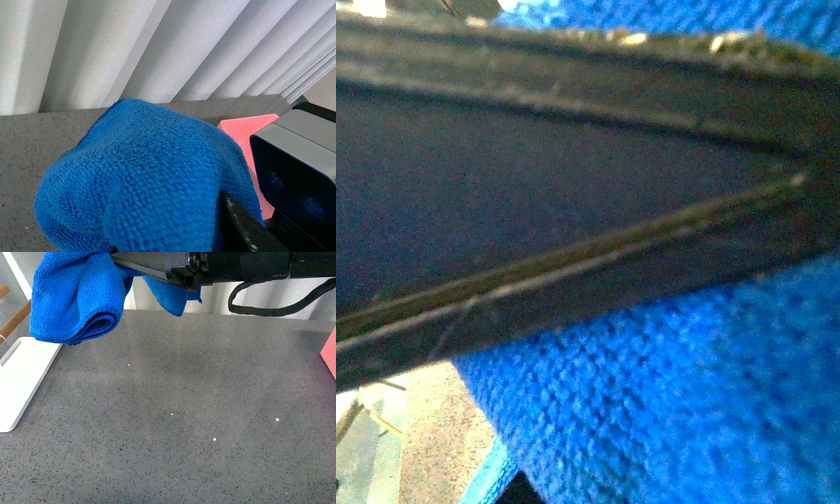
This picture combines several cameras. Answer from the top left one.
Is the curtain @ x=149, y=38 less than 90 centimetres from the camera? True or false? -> true
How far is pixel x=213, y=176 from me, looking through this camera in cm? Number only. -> 8
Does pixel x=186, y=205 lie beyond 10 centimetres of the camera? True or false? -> false
